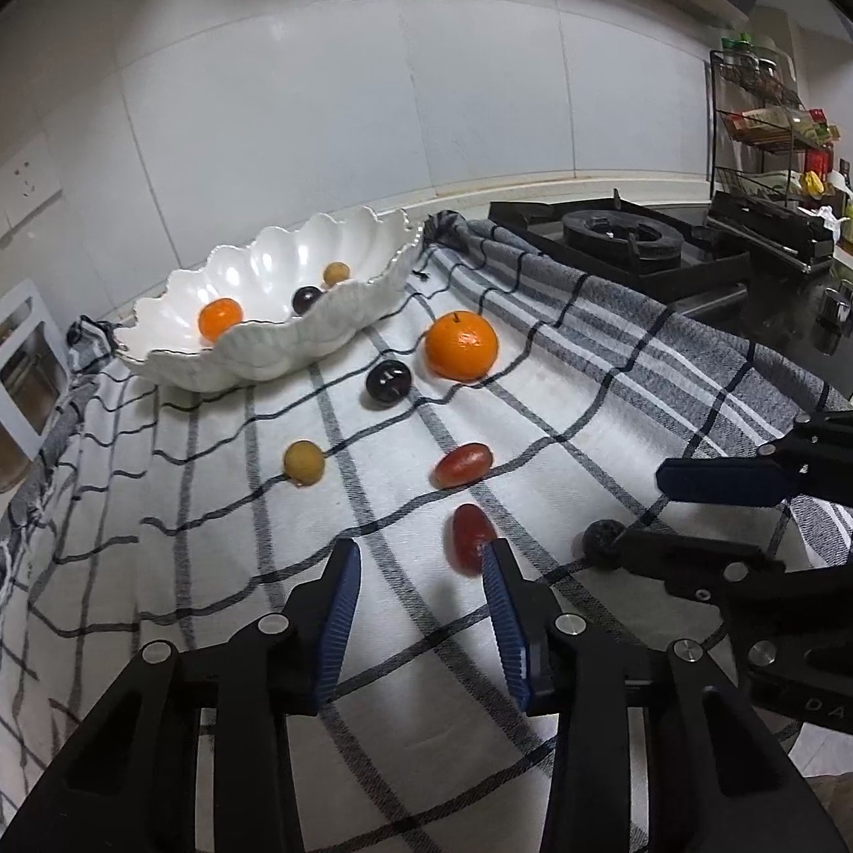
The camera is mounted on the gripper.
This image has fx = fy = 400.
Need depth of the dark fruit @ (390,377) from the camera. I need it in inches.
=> That's 9.1 inches.
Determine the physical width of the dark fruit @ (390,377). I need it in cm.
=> That'd be about 2.8 centimeters.
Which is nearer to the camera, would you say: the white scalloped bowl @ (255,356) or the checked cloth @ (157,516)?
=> The checked cloth sits closer.
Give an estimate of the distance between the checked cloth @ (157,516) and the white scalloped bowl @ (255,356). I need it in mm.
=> Around 114 millimeters, point to point.
